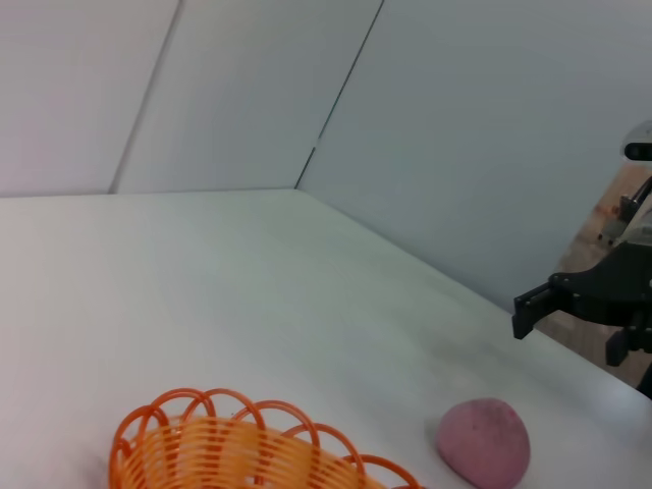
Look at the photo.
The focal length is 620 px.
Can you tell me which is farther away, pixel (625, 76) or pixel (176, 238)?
pixel (625, 76)
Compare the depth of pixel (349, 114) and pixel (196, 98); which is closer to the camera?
pixel (196, 98)
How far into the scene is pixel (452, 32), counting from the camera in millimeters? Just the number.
794
